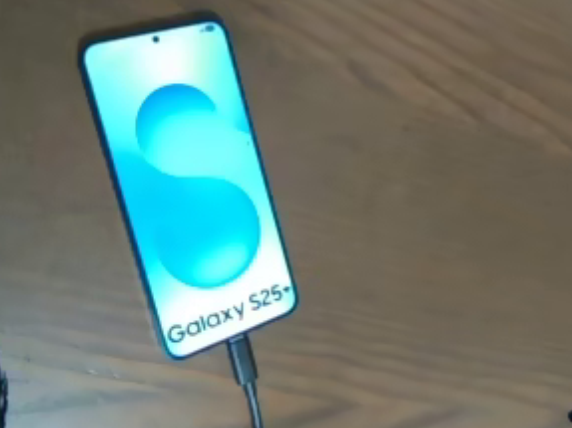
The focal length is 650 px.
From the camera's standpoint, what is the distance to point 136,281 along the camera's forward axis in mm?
313

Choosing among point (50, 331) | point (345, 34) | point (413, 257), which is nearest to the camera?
point (50, 331)

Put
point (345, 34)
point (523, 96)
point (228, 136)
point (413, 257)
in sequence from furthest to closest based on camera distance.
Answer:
point (523, 96) > point (413, 257) > point (345, 34) > point (228, 136)

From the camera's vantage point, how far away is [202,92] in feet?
1.032

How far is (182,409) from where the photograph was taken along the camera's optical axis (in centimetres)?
32.6

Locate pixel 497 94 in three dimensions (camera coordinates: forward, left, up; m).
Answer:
(0.418, -0.139, 0.079)

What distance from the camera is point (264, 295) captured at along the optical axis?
0.333 metres

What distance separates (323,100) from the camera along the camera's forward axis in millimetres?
358

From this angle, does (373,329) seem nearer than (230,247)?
No

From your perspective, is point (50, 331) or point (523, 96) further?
point (523, 96)

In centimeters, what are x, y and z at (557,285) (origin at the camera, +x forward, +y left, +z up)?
(44.7, -18.7, -4.9)

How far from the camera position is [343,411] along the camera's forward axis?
369mm

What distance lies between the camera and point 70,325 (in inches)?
11.82

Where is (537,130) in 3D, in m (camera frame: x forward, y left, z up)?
(0.435, -0.171, 0.057)

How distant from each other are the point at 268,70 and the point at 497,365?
0.241 metres

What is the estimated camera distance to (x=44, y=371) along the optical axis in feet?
0.969

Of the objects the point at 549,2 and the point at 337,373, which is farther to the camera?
the point at 549,2

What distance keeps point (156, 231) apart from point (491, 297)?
22.7 cm

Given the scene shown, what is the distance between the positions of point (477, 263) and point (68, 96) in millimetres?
265

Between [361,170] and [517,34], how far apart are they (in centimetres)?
15.6

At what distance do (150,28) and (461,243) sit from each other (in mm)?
227

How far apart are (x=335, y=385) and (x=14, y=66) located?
0.233 meters

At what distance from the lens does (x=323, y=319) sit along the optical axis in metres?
0.361
